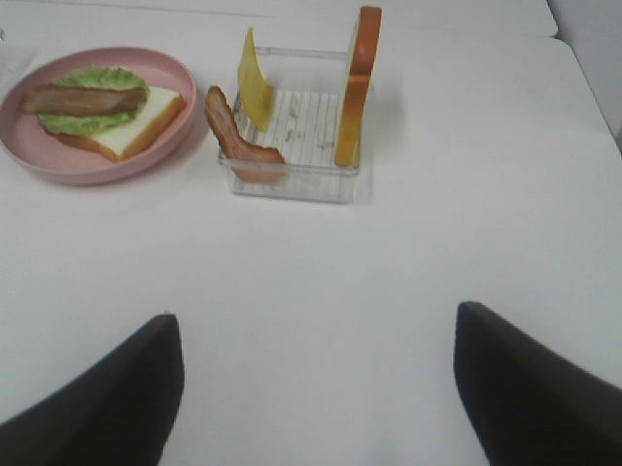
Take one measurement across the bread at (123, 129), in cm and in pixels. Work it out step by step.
Physical span ≈ 11.4 cm
Opposite edges: (86, 149), (183, 99)
Apparent span = √((183 - 86)² + (149 - 99)²) = 109 px
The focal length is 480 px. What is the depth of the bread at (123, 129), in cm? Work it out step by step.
Depth = focal length × physical span / apparent span = 480 × 11.4 / 109 = 50.2 cm
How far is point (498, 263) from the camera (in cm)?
42.6
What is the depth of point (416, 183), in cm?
48.6
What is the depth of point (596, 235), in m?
0.45
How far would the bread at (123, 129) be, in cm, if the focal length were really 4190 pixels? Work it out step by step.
Depth = focal length × physical span / apparent span = 4190 × 11.4 / 109 = 438.2 cm
